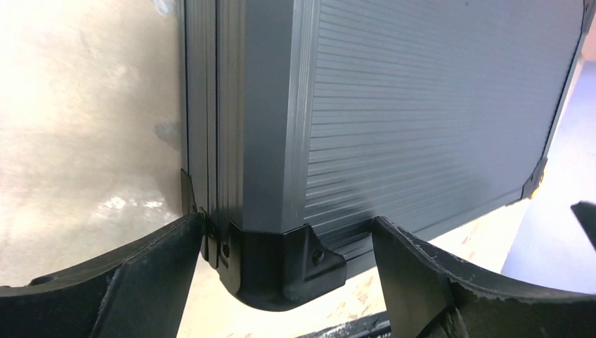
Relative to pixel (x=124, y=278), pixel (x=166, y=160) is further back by 3.8 inches.
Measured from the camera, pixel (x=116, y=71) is 6.0 inches away.
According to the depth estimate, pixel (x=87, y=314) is 2.7 inches from the camera.
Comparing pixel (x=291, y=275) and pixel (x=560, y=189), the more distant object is pixel (x=560, y=189).
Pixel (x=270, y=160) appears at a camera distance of 4.0 inches.
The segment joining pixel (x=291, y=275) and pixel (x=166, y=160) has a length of 4.3 inches.
